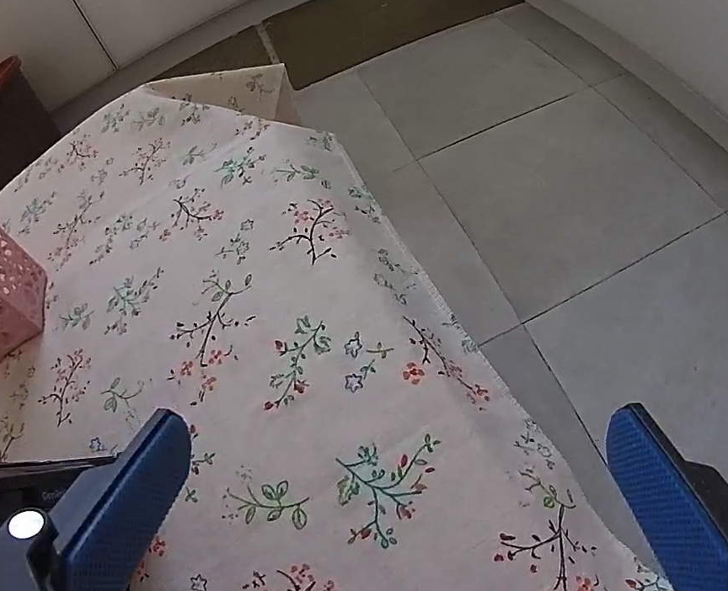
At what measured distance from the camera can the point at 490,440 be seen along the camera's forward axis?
21.8cm

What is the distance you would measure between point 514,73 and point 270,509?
2.483 feet

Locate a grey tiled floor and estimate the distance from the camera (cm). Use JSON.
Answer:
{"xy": [620, 218], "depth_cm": 55.9}

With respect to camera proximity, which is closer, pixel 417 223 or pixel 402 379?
pixel 402 379

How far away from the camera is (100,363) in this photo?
0.31 metres

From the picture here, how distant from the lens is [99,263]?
14.53 inches

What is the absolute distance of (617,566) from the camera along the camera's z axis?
0.19 meters

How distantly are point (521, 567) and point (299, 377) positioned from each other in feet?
0.46

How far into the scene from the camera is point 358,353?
256mm

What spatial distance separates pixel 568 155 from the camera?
63.4 centimetres

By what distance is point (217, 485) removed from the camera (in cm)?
24.1

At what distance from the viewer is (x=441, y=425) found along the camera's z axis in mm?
224

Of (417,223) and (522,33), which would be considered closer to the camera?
(417,223)

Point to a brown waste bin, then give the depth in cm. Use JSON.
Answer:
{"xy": [4, 109], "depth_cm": 79.9}

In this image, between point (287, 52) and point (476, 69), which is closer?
point (476, 69)

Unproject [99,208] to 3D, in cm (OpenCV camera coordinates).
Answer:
(-23.5, -7.4, 41.4)

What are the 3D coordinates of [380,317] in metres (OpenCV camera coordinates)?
(0.008, 0.011, 0.264)

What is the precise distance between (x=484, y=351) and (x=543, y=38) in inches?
23.86

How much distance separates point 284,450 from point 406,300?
4.06 inches
